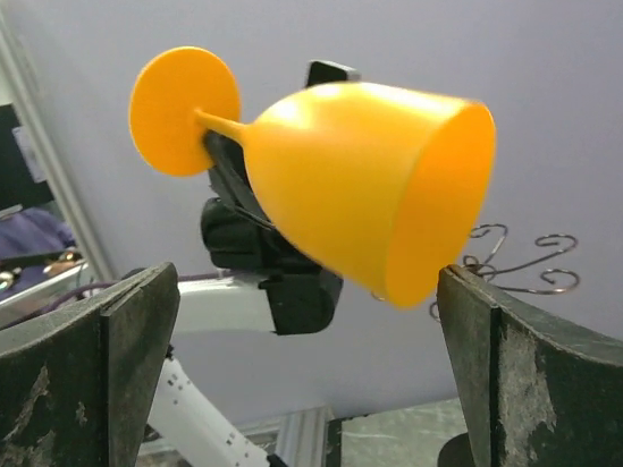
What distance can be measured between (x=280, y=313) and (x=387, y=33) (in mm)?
456

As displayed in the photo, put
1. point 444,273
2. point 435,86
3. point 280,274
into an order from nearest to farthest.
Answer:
1. point 444,273
2. point 280,274
3. point 435,86

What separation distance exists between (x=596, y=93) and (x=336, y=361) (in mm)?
629

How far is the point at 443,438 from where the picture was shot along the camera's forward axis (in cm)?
73.5

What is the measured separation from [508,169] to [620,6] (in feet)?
0.898

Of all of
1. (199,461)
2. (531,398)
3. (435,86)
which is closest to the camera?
(531,398)

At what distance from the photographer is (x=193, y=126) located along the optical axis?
255 mm

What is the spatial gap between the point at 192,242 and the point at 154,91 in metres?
0.567

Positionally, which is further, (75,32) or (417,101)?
(75,32)

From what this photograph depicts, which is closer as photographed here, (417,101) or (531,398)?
(531,398)

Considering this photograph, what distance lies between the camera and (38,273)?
131.1cm

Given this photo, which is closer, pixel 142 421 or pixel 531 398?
pixel 531 398

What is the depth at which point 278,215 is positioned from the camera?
0.172m

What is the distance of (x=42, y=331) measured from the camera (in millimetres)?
85

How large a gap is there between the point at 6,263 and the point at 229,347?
0.882 metres

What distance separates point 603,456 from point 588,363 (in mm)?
14

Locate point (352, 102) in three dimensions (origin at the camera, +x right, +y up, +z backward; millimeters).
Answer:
(14, 46, -155)

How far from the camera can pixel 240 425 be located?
2.997ft

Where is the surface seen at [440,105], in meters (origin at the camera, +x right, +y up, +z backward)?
(0.042, 0.042, -0.143)

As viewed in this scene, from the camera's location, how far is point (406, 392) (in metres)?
0.862

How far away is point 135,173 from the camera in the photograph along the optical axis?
75.4 centimetres

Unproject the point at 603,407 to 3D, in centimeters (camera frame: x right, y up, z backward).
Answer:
(4.2, -2.5, -6.3)

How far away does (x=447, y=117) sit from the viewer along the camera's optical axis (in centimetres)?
13.7
